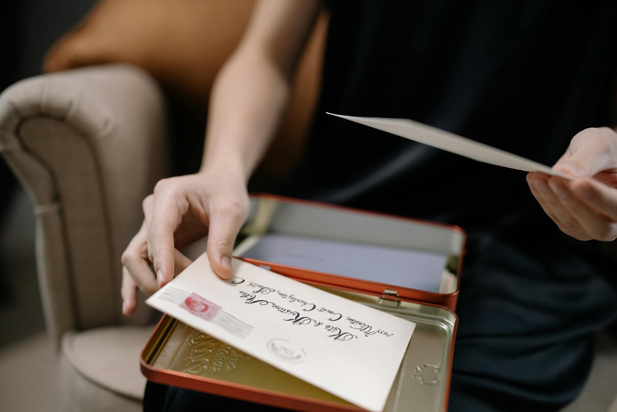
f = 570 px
> Figure out the length of the white envelope near (x=452, y=143). In centimeters, please.
16.9
> How far is the red postage stamp near (x=200, y=306) away from the white envelope near (x=452, y=143)? In centimeters, please.
21.1
> For this image, determine the depth of the red postage stamp near (x=200, y=306). In centimeters, please.
41.1
